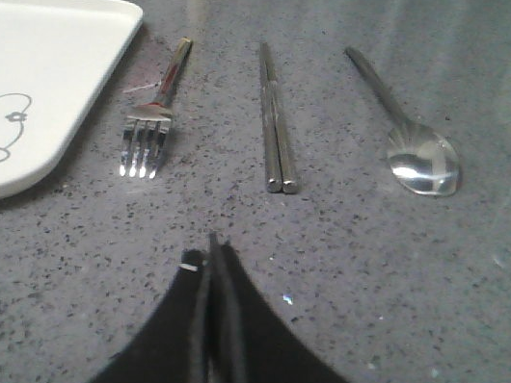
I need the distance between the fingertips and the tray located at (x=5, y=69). Approximately 25.7 centimeters
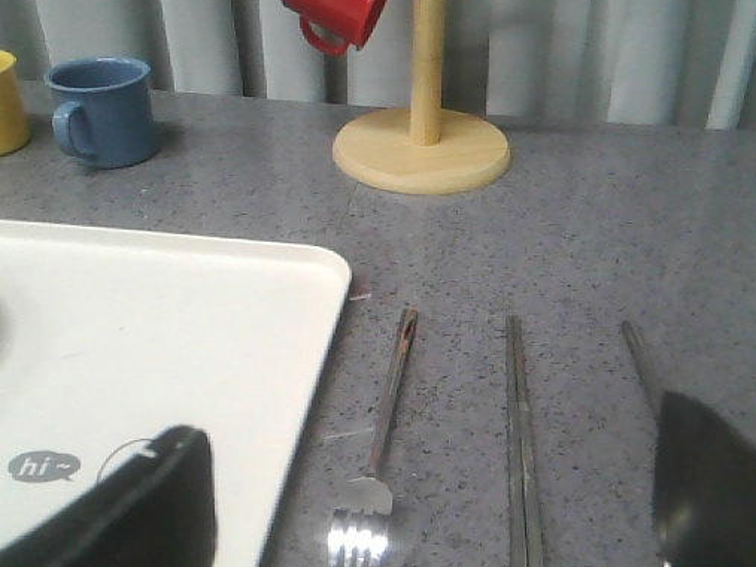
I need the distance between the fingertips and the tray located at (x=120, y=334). Approximately 33.9 centimeters
